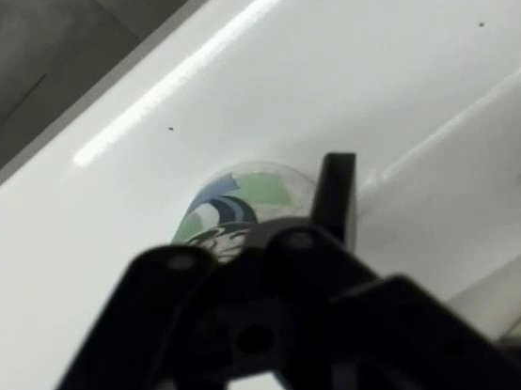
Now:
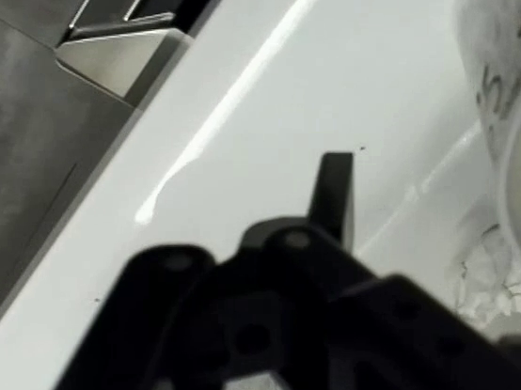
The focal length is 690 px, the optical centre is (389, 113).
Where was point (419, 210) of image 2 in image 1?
[512, 106]
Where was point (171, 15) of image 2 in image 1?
out of view
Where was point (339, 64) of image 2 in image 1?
out of view
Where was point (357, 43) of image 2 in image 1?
out of view
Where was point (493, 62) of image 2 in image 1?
out of view
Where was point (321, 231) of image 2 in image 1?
on the gripper
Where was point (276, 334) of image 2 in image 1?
on the gripper
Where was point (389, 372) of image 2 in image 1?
on the gripper
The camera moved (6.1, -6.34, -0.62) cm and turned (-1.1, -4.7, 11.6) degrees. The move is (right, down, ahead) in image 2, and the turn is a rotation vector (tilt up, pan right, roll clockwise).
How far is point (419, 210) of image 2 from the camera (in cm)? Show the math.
Match in image 1: (512, 106)
Lens distortion: small
Corrected for the turn = (512, 106) rotated by (1.1, 4.7, -11.6) degrees = (566, 62)
Disparity in y = 62 − 210 = -148 px
Pixels from centre = 62 − 113 = -51 px
Depth = (focal length × move down − pixels from centre × move ahead) ÷ disparity = (690 × (-6.34) − (-51) × (-0.62)) ÷ (-148) = (-4374.6 − 31.62) ÷ (-148) = -4406.22 ÷ (-148) = 29.8 cm
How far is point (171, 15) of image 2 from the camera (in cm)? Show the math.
Match in image 1: out of view, so can't triangulate
Depth ≈ 30.0 cm
